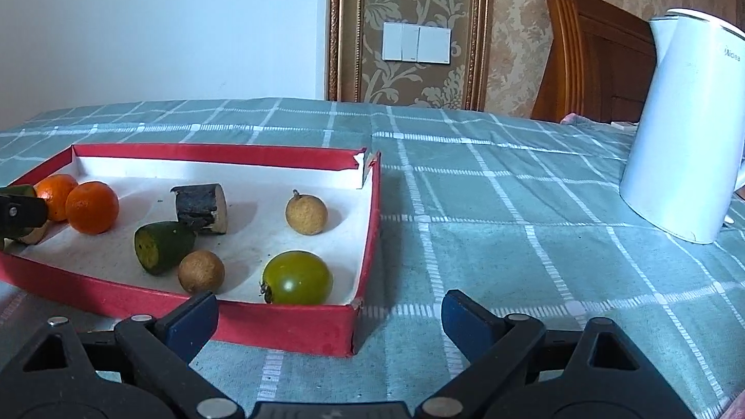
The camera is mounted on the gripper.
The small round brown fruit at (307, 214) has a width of 1 inch.
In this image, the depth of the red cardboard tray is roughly 9 inches.
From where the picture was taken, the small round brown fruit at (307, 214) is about 10 inches away.
